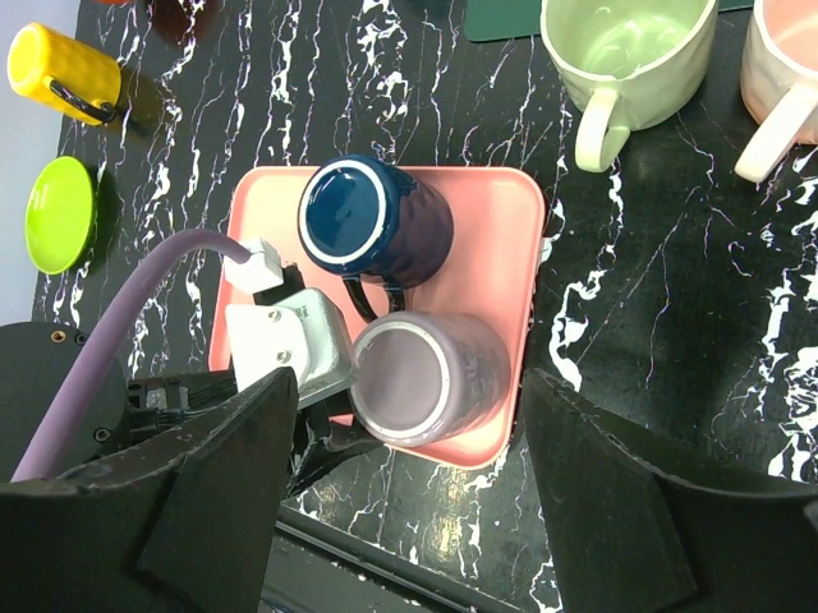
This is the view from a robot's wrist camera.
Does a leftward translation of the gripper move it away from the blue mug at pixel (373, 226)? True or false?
false
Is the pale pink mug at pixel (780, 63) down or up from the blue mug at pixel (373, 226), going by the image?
up
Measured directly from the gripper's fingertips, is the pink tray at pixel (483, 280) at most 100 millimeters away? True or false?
false
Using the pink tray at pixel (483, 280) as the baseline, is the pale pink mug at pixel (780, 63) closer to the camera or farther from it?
closer
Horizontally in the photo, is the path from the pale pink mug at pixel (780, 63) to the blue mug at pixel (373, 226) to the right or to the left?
left
